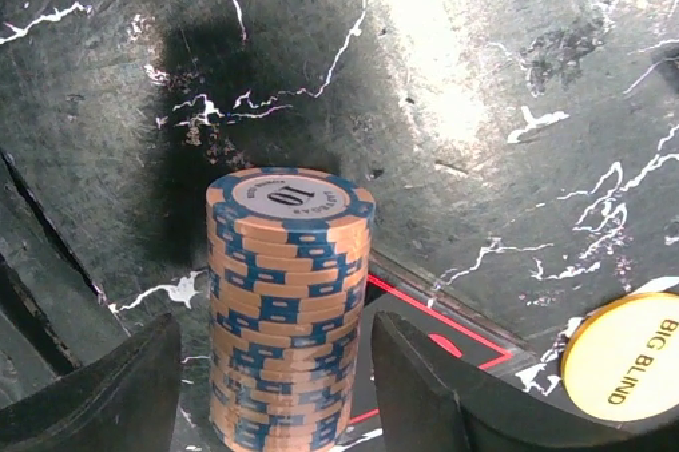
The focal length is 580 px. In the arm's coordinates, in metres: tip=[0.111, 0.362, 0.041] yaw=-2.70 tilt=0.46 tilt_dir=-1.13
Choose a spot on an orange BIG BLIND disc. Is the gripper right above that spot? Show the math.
Orange BIG BLIND disc: at (639, 356)
Where the gripper would land: (276, 320)
Error right in the image ≈ 0.115 m
Error up in the image ≈ -0.028 m
Image right, in the arm's axes = (cos(yaw), sin(yaw)) = (cos(-2.70), sin(-2.70)) = (-0.904, -0.427)
Image up, in the arm's axes = (-sin(yaw), cos(yaw)) = (0.427, -0.904)
Move = error right · image right + error up · image up = 0.115 · (-0.904, -0.427) + (-0.028) · (0.427, -0.904) = (-0.116, -0.024) m
Goal = tip + move = (0.111, 0.362) + (-0.116, -0.024) = (-0.005, 0.338) m
Length of the move = √((-0.116)² + (-0.024)²) = 0.118 m
Lined up (within 0.02 m)? 0.118 ≥ 0.02, so no
